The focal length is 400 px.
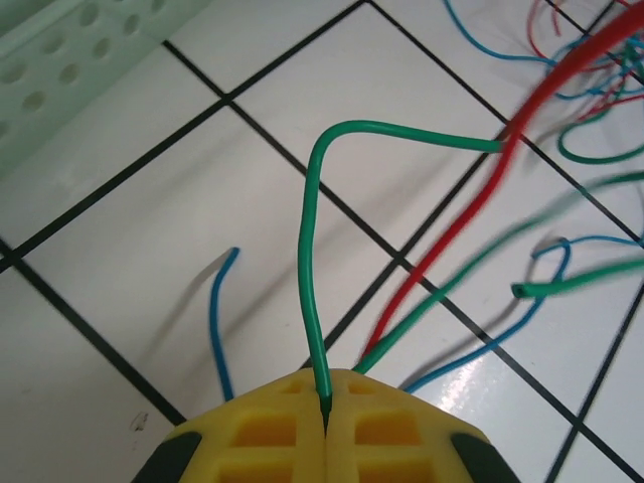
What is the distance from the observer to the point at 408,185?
177 mm

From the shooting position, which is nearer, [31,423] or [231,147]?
[31,423]

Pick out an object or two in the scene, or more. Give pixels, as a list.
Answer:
- blue cable (214, 321)
- green cable (307, 262)
- smeared red wire (487, 192)

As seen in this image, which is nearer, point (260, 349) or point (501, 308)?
point (260, 349)

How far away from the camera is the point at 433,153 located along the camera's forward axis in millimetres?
186

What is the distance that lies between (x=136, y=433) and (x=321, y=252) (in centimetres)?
8.9

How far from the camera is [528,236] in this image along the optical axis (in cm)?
18.4

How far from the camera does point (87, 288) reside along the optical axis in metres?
0.136

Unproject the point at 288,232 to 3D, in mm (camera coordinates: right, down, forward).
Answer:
(-13, -4, 158)

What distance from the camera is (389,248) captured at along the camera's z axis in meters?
0.166

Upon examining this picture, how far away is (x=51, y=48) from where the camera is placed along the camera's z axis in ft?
0.390

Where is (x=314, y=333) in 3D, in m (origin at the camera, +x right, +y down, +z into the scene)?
(-0.001, 0.018, 0.078)

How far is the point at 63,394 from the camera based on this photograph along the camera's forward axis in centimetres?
12.6

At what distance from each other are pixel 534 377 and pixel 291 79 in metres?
0.166

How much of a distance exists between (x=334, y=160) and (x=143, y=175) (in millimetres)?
78

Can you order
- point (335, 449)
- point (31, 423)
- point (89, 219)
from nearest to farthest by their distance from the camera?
point (335, 449) < point (31, 423) < point (89, 219)

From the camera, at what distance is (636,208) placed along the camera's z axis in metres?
0.205

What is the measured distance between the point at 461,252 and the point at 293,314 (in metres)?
0.079
